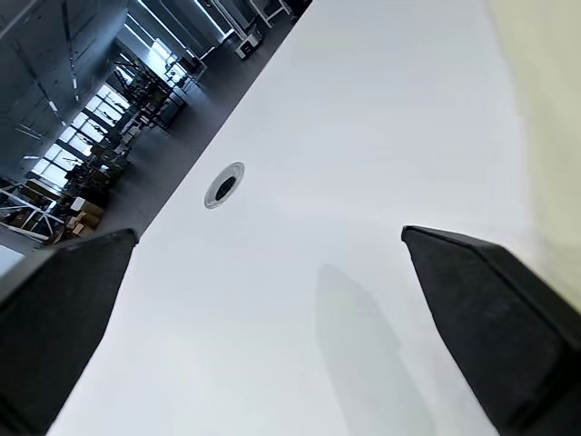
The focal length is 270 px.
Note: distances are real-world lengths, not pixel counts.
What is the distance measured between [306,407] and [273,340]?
0.127ft

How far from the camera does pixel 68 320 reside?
0.212 feet

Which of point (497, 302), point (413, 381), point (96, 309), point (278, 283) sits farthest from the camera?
point (278, 283)

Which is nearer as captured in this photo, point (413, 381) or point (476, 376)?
point (476, 376)

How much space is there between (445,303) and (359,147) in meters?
0.142

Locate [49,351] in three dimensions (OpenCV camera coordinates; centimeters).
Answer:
(-5.1, 2.6, 5.8)

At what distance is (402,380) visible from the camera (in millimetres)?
105

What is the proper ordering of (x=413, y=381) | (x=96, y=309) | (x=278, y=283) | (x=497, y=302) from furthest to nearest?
(x=278, y=283)
(x=413, y=381)
(x=96, y=309)
(x=497, y=302)

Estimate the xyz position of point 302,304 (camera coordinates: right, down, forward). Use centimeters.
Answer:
(0.8, 4.2, 15.3)

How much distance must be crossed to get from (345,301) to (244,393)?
0.243 feet

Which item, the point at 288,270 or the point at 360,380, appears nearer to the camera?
the point at 360,380

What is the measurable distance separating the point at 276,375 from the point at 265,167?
185mm

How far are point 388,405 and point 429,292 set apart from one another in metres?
0.052

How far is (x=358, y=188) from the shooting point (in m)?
0.173

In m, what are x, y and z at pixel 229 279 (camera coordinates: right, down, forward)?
(-0.046, 0.038, 0.208)

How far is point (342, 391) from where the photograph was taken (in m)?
0.117

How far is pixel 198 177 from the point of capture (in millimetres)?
374

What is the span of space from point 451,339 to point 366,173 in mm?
121

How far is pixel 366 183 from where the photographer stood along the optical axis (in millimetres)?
171

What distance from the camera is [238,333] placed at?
0.173 meters

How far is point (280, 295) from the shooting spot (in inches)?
6.59

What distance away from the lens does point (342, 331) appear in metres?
0.130
